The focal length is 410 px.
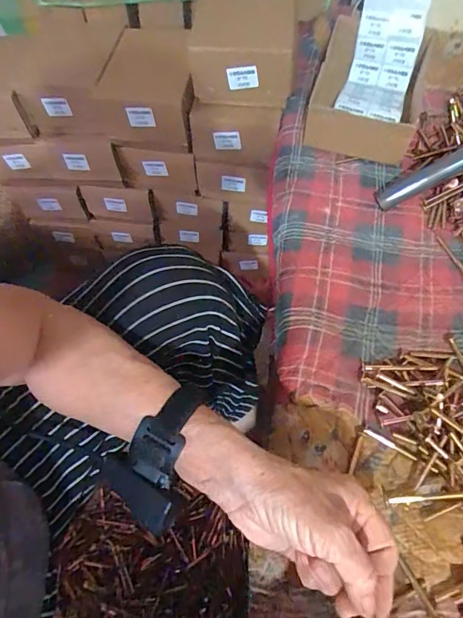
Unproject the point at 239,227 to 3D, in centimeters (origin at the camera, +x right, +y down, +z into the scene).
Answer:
(1.6, -16.3, 82.0)

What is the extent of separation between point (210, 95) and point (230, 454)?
1.585 feet

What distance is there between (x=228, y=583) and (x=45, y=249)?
717 mm

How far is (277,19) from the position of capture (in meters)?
0.662

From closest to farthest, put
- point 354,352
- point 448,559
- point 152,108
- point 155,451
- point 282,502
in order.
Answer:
point 282,502 → point 155,451 → point 448,559 → point 354,352 → point 152,108

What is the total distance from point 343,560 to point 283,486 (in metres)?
0.053

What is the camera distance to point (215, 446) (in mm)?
292

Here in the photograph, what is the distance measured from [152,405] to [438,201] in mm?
428

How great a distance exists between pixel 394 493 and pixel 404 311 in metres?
0.182

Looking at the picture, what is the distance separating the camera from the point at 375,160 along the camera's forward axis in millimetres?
540

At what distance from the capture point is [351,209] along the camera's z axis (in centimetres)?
50.7

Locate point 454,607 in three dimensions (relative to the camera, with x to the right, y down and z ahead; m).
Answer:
(0.166, 0.221, 0.315)

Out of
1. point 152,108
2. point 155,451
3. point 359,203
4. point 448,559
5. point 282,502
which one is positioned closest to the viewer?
point 282,502

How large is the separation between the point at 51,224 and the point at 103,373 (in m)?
0.634

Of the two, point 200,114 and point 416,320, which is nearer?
point 416,320

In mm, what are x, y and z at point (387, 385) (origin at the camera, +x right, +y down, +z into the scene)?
(147, 72, 391)

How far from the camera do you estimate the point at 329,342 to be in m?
0.419

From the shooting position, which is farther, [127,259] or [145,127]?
[145,127]

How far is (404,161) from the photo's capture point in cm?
54.3

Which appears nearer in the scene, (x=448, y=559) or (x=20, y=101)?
(x=448, y=559)

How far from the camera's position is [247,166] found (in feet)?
2.137

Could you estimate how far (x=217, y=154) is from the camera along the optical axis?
64.0cm

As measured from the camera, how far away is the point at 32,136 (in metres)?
0.655
